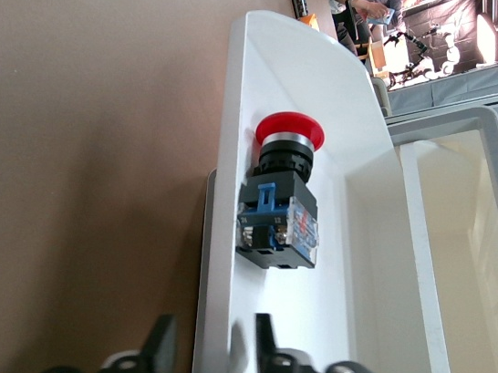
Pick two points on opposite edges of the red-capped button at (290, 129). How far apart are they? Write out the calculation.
True size: about 3.7 cm
Edge pixels: (258, 125), (324, 134)
Size in the image = sqrt((324 - 258)^2 + (134 - 125)^2) = 67 px
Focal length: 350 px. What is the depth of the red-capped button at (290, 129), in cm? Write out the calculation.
Depth = focal length * true size / size in the image = 350 * 3.7 / 67 = 19.3 cm
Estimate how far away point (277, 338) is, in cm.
18.8
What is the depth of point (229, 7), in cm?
53.3
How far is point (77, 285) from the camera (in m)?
0.252
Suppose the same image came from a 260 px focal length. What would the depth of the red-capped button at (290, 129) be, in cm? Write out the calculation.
Depth = focal length * true size / size in the image = 260 * 3.7 / 67 = 14.4 cm
